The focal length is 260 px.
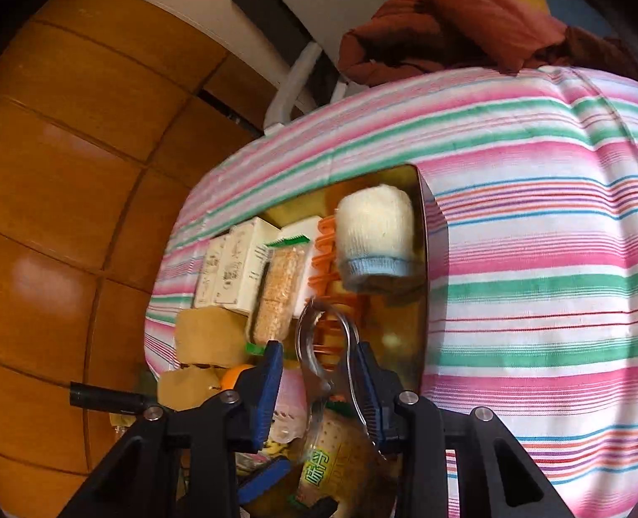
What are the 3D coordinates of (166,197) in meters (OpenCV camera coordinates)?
(-0.512, -0.218, 0.741)

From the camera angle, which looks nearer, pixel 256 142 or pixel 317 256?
pixel 317 256

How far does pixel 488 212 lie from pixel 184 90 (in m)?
1.094

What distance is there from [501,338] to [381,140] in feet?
0.724

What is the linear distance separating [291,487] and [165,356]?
0.388 meters

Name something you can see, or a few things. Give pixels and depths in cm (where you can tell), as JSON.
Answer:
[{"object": "clamp", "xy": [322, 356]}, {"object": "sock", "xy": [375, 239], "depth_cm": 14.8}]

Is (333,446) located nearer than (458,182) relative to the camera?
Yes

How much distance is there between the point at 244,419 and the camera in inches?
2.60

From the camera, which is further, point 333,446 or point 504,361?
point 333,446

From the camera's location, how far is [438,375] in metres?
0.140

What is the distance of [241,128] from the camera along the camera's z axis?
38.65 inches

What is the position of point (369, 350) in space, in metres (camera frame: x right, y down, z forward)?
(0.022, 0.038, 0.103)

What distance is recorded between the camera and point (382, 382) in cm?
8.1

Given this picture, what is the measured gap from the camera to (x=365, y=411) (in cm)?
7.6

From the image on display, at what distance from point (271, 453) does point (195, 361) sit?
0.374 ft

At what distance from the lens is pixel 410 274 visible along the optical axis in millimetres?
146

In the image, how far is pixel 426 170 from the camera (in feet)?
0.662

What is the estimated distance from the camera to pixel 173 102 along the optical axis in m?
0.726
